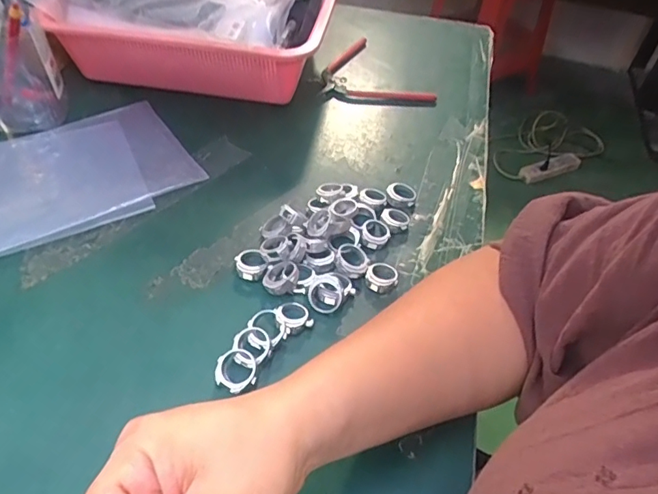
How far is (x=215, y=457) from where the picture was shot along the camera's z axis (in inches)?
7.92

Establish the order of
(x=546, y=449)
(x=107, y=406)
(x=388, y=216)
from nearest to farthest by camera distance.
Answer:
(x=546, y=449) < (x=107, y=406) < (x=388, y=216)

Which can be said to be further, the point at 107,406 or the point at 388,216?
the point at 388,216

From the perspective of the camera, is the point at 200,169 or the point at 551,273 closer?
the point at 551,273

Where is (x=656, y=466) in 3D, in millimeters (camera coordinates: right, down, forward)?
(114, 76, 176)

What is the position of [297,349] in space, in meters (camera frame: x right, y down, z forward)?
(-0.023, 0.074, 0.366)

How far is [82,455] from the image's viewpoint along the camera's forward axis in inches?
12.28

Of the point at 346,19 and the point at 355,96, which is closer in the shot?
the point at 355,96

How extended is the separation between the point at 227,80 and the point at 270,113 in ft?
0.182

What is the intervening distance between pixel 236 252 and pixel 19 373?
175 mm

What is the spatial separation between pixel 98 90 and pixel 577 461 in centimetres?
56.3

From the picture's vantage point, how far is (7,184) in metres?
0.452

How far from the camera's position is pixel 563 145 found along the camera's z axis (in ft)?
6.083

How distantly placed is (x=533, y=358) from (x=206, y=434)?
0.629 ft

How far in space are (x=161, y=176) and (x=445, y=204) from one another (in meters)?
0.271

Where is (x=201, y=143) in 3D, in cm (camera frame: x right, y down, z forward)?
(-13.0, -10.6, 51.4)

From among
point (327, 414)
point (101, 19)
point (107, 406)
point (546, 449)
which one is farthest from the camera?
point (101, 19)

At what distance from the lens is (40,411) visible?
1.068 feet

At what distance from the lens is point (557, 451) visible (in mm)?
209

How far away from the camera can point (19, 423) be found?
0.320 m

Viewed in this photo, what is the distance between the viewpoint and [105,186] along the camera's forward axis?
0.468 m

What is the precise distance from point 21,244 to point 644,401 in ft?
1.418

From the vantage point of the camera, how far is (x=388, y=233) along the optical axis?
43.6 cm
